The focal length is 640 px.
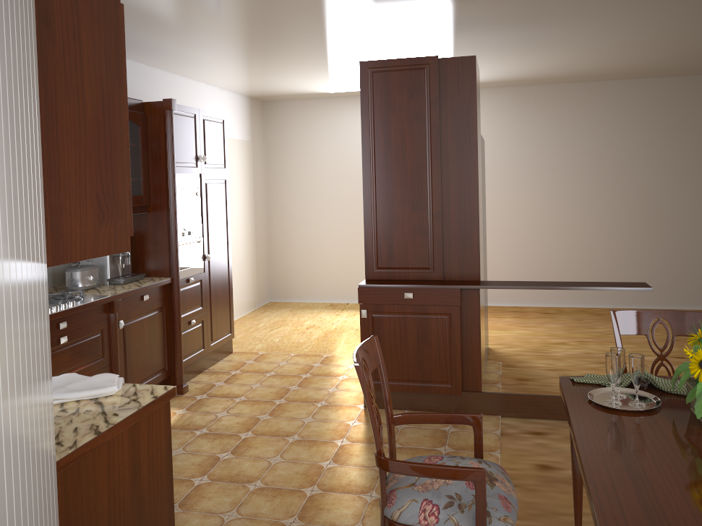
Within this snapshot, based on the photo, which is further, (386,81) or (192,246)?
(192,246)

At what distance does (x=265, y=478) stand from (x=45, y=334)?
82.8 inches

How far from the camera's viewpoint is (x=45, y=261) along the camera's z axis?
1.36 m

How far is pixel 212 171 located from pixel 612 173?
14.2ft

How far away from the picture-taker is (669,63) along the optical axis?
5802 millimetres

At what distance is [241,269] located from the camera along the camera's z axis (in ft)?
23.2

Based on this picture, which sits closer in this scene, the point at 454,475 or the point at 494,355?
the point at 454,475

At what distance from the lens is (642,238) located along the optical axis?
6.87 metres

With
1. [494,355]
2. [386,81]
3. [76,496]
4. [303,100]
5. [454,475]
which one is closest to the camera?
[76,496]

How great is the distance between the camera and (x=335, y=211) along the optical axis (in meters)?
7.62

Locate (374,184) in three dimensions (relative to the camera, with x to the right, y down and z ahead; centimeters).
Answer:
(15, -50, 406)

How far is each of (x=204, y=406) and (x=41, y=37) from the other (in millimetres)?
3178

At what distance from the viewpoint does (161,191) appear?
4.35m

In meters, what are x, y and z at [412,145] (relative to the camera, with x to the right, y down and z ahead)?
(0.39, -0.74, 3.97)

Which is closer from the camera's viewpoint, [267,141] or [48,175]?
[48,175]

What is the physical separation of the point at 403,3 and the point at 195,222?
227cm

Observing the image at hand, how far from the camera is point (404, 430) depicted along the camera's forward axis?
377cm

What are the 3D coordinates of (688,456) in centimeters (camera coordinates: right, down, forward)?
(81, 46, 158)

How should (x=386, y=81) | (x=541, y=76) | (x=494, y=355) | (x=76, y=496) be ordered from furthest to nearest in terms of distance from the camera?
(x=541, y=76)
(x=494, y=355)
(x=386, y=81)
(x=76, y=496)

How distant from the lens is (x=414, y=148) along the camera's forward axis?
3.97 metres

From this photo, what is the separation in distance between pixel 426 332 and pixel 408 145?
1.16 metres

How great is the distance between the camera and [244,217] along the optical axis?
280 inches

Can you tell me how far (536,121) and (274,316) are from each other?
3597 mm
